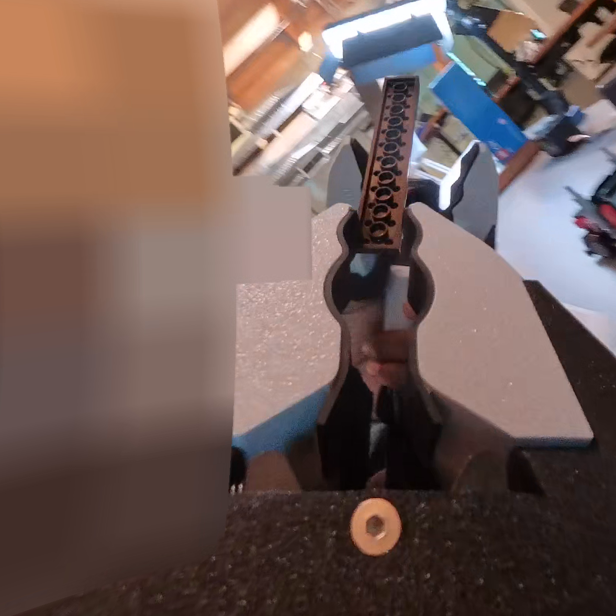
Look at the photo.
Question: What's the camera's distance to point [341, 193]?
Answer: about 201 mm

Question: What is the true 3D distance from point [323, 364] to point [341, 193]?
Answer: about 140 mm

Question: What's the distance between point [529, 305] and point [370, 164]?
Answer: about 78 mm

